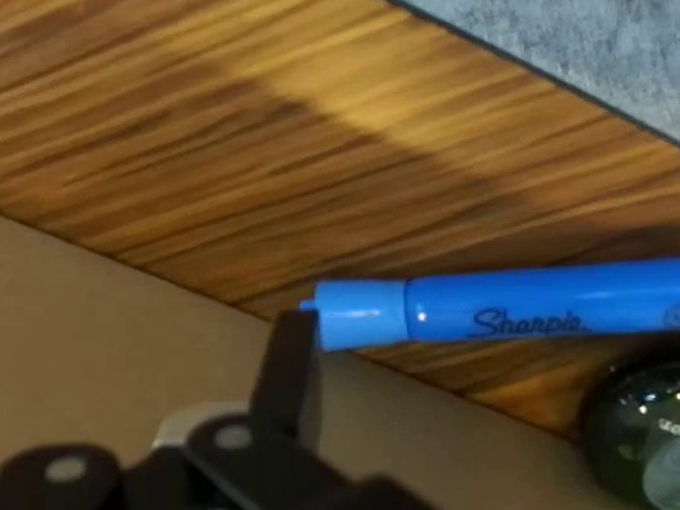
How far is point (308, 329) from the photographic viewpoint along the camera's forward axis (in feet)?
0.483

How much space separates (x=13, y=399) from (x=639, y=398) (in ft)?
0.486

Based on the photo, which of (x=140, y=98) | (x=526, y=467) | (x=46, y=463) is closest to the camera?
(x=46, y=463)

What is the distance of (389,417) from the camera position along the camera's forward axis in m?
0.247

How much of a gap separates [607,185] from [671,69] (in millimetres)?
507

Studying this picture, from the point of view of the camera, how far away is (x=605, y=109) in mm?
208

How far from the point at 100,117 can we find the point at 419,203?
8.0 cm

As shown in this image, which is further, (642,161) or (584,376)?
(584,376)

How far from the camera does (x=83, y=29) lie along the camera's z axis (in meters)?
0.216

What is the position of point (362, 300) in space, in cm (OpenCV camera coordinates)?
(0.6, 1.1, 23.4)

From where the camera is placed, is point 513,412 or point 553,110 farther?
point 513,412

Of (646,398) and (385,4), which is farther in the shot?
(646,398)

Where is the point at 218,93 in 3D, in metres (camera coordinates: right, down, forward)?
(-0.028, -0.038, 0.221)

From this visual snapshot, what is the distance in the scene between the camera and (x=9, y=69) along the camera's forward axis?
0.739 ft

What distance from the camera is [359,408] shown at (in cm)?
24.5

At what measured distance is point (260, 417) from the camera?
12.2 cm

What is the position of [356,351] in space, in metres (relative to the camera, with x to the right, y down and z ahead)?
(0.005, 0.027, 0.259)

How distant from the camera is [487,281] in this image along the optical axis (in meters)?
0.229

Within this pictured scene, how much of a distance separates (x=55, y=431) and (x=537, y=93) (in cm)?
12.9

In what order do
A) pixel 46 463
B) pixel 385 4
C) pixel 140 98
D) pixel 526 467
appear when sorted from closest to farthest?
pixel 46 463 → pixel 385 4 → pixel 140 98 → pixel 526 467

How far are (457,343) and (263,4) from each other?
0.104 meters

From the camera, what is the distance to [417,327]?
231 millimetres

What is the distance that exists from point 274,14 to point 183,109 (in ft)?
0.112
